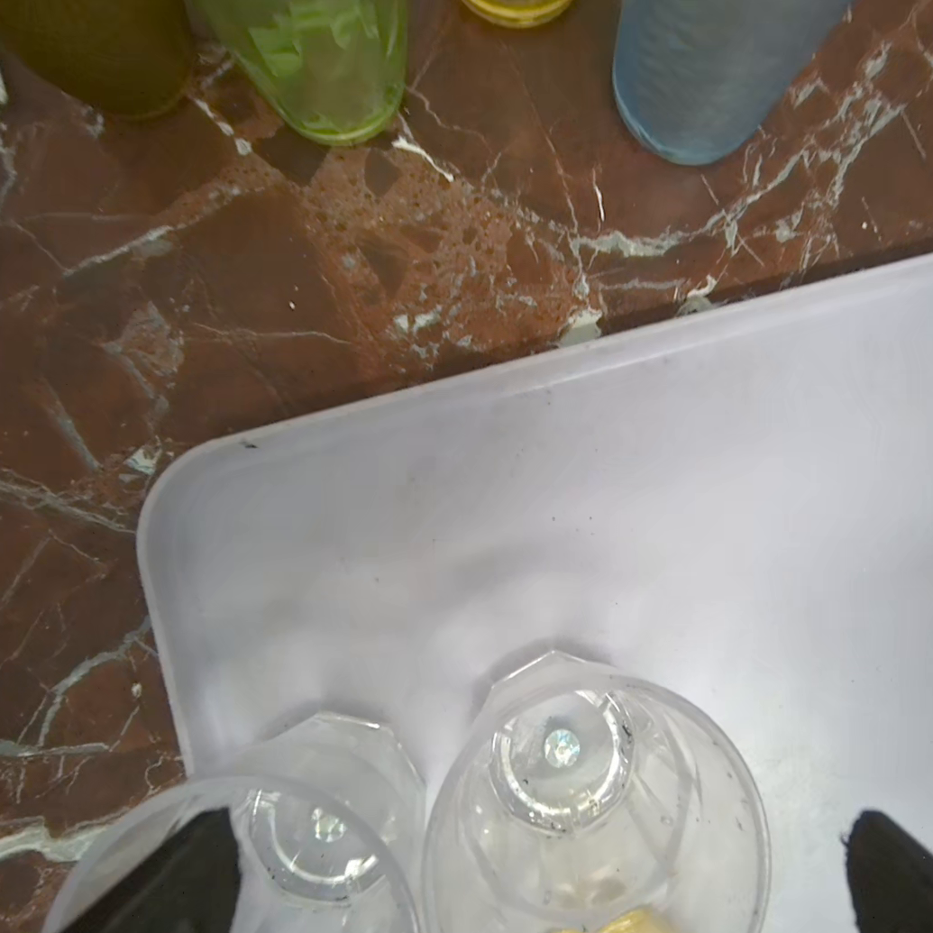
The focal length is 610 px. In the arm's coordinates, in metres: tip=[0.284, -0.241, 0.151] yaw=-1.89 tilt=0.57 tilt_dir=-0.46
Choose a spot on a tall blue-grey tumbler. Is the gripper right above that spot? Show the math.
Tall blue-grey tumbler: at (723, 31)
Spot straight below the gripper: (509, 689)
Gap right in the image ≈ 0.063 m
Gap up in the image ≈ 0.195 m
Image right, in the arm's axes = (cos(yaw), sin(yaw)) = (cos(-1.89), sin(-1.89)) = (-0.314, -0.949)
Image up, in the arm's axes = (-sin(yaw), cos(yaw)) = (0.949, -0.314)
Move = gap right * image right + gap up * image up = 0.063 * (-0.314, -0.949) + 0.195 * (0.949, -0.314) = (0.165, -0.121) m
Goal = tip + move = (0.284, -0.241) + (0.165, -0.121) = (0.449, -0.362) m
Distance to move = sqrt(0.165^2 + (-0.121)^2) = 0.205 m
Lined up (within 0.02 m)? 0.205 >= 0.02, so no
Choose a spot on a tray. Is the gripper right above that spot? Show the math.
Tray: at (800, 500)
Spot straight below the gripper: (509, 689)
Gap right in the image ≈ 0.118 m
Gap up in the image ≈ 0.066 m
Image right, in the arm's axes = (cos(yaw), sin(yaw)) = (cos(-1.89), sin(-1.89)) = (-0.314, -0.949)
Image up, in the arm's axes = (-sin(yaw), cos(yaw)) = (0.949, -0.314)
Move = gap right * image right + gap up * image up = 0.118 * (-0.314, -0.949) + 0.066 * (0.949, -0.314) = (0.026, -0.133) m
Goal = tip + move = (0.284, -0.241) + (0.026, -0.133) = (0.310, -0.374) m
Distance to move = sqrt(0.026^2 + (-0.133)^2) = 0.136 m
Lined up (within 0.02 m)? 0.136 >= 0.02, so no
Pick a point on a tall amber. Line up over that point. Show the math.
Tall amber: at (92, 23)
Spot straight below the gripper: (509, 689)
Gap right in the image ≈ -0.131 m
Gap up in the image ≈ 0.200 m
Image right, in the arm's axes = (cos(yaw), sin(yaw)) = (cos(-1.89), sin(-1.89)) = (-0.314, -0.949)
Image up, in the arm's axes = (-sin(yaw), cos(yaw)) = (0.949, -0.314)
Move = gap right * image right + gap up * image up = -0.131 * (-0.314, -0.949) + 0.200 * (0.949, -0.314) = (0.231, 0.062) m
Goal = tip + move = (0.284, -0.241) + (0.231, 0.062) = (0.515, -0.179) m
Distance to move = sqrt(0.231^2 + 0.062^2) = 0.239 m
Lined up before moving (within 0.02 m)? 0.239 >= 0.02, so no
